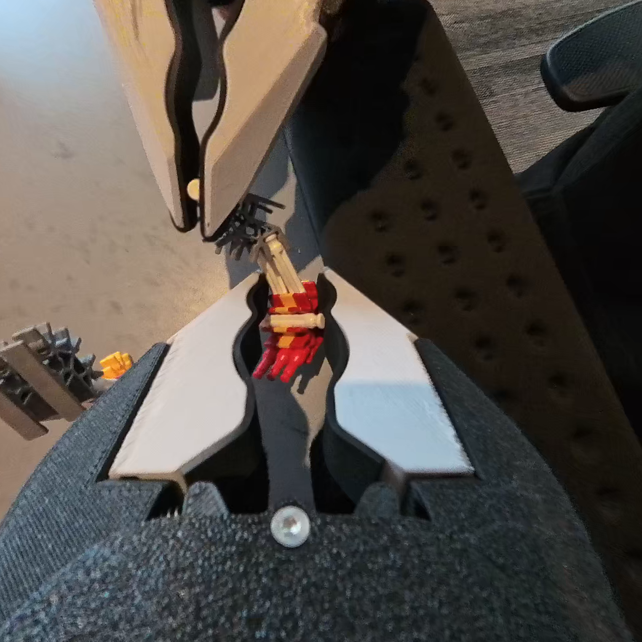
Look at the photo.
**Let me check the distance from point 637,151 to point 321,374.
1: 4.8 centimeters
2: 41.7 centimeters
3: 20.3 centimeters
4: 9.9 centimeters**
3: 20.3 centimeters

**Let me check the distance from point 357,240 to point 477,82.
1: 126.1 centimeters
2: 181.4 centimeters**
1: 126.1 centimeters

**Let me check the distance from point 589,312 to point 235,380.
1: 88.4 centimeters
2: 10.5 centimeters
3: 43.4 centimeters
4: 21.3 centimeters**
4: 21.3 centimeters

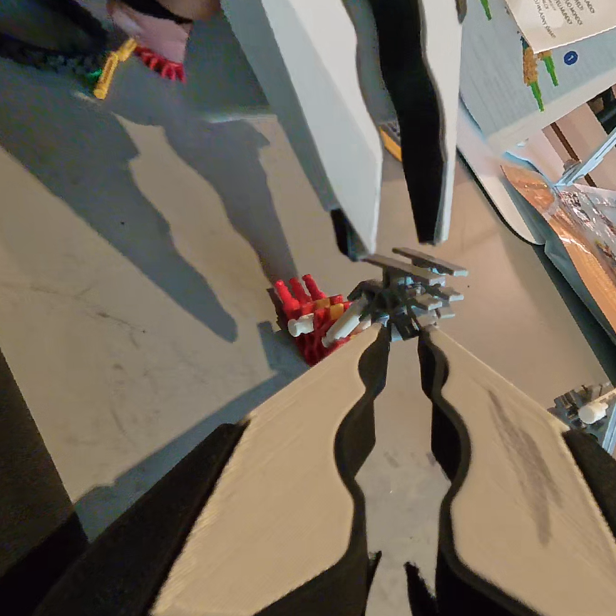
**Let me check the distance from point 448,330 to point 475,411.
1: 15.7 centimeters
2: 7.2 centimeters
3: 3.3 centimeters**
1: 15.7 centimeters

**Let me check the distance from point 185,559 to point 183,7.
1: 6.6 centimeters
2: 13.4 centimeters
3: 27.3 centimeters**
2: 13.4 centimeters

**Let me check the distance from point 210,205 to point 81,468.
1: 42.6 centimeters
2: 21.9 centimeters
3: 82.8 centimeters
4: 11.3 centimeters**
4: 11.3 centimeters

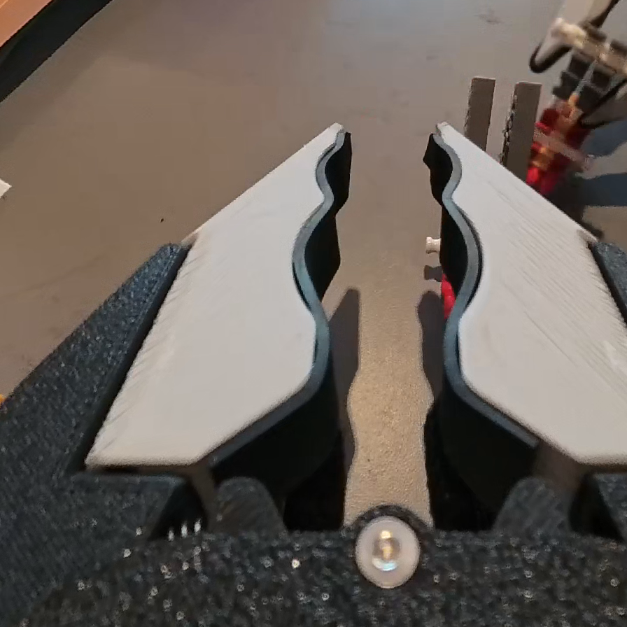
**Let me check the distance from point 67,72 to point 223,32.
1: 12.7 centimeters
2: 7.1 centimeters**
2: 7.1 centimeters

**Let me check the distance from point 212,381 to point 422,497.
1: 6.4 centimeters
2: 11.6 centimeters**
2: 11.6 centimeters

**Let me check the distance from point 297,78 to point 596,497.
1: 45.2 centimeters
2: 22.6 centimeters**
2: 22.6 centimeters

